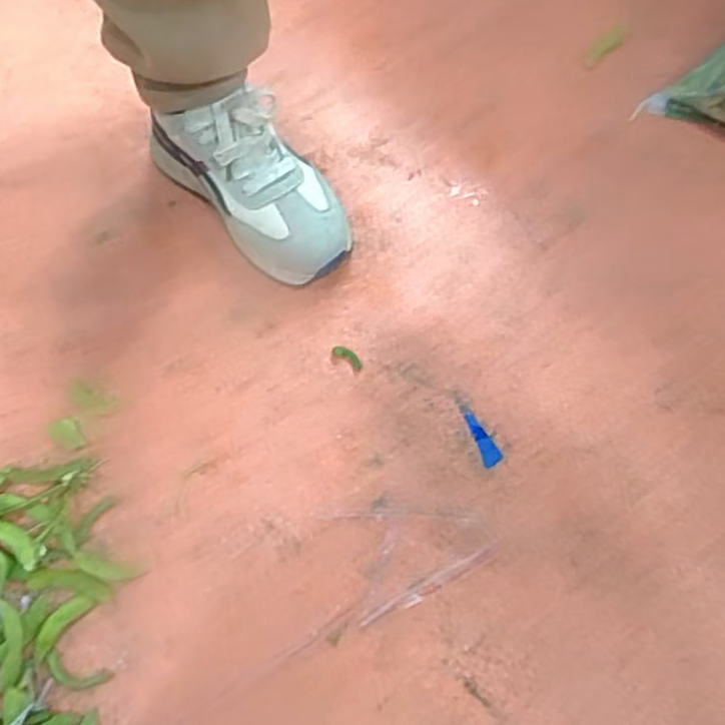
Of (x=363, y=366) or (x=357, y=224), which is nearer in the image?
(x=363, y=366)

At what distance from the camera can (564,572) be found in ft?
1.47

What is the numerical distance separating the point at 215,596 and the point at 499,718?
202 mm

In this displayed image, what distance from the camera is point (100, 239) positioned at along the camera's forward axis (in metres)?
0.60

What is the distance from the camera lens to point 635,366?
1.744ft

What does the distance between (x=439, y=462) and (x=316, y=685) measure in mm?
174

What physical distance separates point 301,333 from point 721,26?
0.71 meters

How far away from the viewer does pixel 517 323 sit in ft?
1.79

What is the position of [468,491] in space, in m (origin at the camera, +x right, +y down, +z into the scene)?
(0.078, 0.095, 0.474)

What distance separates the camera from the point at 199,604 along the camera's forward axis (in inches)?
17.44

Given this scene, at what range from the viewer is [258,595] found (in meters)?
0.45

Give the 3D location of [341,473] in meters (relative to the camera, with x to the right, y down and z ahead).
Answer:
(-0.015, 0.083, 0.484)

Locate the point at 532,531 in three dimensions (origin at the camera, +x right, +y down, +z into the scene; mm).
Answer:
(121, 121, 460)

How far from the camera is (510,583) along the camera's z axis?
442 millimetres

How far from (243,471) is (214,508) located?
34 millimetres

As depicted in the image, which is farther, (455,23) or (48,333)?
(455,23)

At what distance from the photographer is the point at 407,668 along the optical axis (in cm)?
42.1

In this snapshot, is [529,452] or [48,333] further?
[48,333]

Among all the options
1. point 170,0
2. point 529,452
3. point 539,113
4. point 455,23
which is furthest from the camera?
point 455,23

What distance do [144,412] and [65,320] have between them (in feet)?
0.39

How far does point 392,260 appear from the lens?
0.58m

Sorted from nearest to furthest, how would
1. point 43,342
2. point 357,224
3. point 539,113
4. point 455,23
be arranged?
point 43,342
point 357,224
point 539,113
point 455,23

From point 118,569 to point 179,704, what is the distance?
100 millimetres
